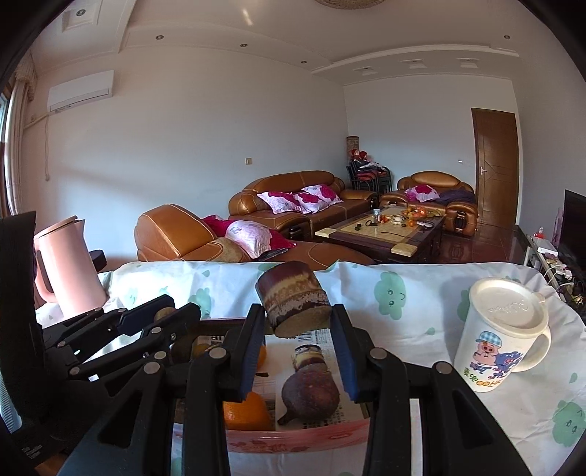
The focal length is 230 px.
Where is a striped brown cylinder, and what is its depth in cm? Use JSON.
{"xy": [296, 303], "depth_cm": 10.3}
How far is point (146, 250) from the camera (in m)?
1.520
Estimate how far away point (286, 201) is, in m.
2.443
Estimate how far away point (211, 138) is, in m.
2.326
